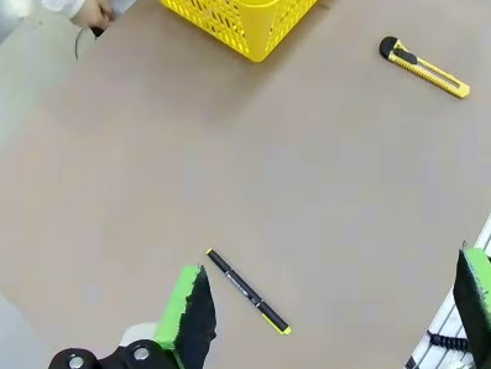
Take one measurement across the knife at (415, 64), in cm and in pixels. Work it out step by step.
Real size: about 14.4 cm
Edges: (380, 41), (464, 97)
Apparent size = sqrt((464 - 380)^2 + (97 - 41)^2) = 101 px
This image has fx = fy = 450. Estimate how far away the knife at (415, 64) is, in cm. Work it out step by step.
Distance = focal length * real size / apparent size = 450 * 14.4 / 101 = 64.2 cm
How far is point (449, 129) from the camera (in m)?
0.595
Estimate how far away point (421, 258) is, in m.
0.527
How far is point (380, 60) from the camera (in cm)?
62.8
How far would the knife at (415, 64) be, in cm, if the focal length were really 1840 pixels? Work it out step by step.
Distance = focal length * real size / apparent size = 1840 * 14.4 / 101 = 262.3 cm
